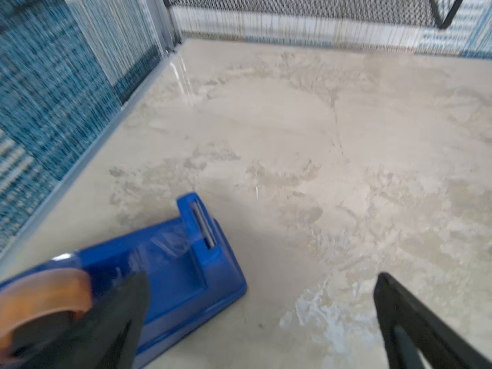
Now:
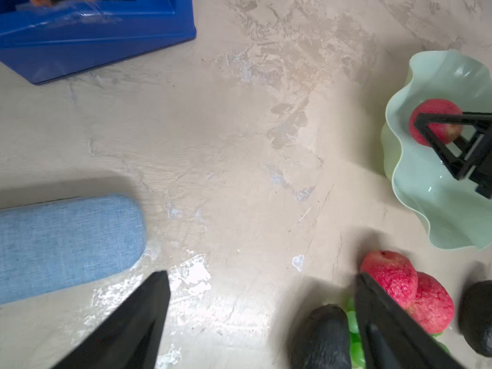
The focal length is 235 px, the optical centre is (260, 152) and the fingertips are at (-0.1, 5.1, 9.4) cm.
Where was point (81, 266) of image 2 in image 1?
out of view
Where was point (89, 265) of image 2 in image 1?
out of view
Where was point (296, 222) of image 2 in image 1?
out of view
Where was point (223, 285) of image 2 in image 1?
out of view
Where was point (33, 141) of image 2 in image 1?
out of view
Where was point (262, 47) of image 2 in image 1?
[347, 273]
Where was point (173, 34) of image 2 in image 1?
[207, 310]
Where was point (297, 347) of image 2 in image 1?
out of view
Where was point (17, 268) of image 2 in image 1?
out of view
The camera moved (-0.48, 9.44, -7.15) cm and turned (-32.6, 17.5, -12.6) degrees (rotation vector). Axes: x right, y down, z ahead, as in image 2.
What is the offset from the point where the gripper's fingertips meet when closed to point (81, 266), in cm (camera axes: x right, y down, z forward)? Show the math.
Same point in image 1: out of view, so can't triangulate
Depth by eye ≈ 17.2 cm
Right of the camera ≈ -13.0 cm
Down from the camera ≈ 7.8 cm
Offset = (right, down, depth) − fingertips = (-13.0, 7.8, 17.2) − (-0.1, 5.1, 9.4) = (-12.9, 2.7, 7.8) cm
Between the fingers? no
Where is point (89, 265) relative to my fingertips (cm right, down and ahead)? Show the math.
Same point in image 1: out of view, so can't triangulate
Depth by eye ≈ 17.4 cm
Right of the camera ≈ -12.6 cm
Down from the camera ≈ 7.8 cm
Offset = (right, down, depth) − fingertips = (-12.6, 7.8, 17.4) − (-0.1, 5.1, 9.4) = (-12.5, 2.7, 8.0) cm
Between the fingers? no
